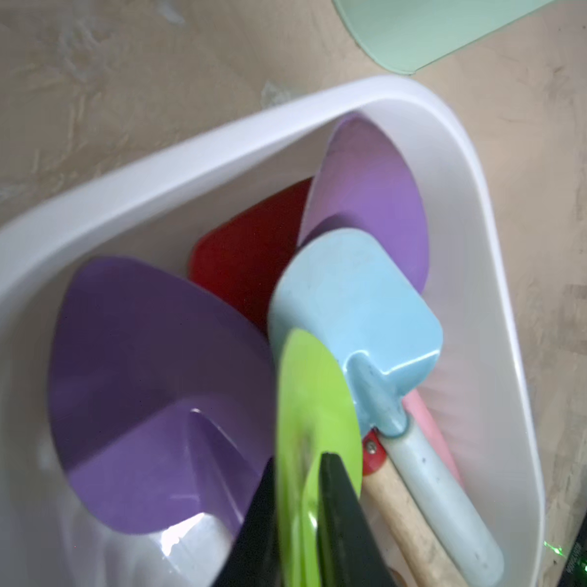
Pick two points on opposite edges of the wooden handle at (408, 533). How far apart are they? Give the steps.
Actual span ≈ 1.5 cm
Edges: (396, 541), (426, 523)
Span in the image = √((426 − 396)² + (541 − 523)²) = 35 px
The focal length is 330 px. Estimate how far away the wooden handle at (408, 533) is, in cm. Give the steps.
Depth = focal length × actual span ÷ span in the image = 330 × 1.5 ÷ 35 = 14.1 cm
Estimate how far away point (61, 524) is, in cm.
10.2
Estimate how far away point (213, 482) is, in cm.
12.0
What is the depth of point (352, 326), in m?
0.126
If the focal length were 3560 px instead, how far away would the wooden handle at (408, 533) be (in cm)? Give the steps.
Depth = focal length × actual span ÷ span in the image = 3560 × 1.5 ÷ 35 = 152.6 cm
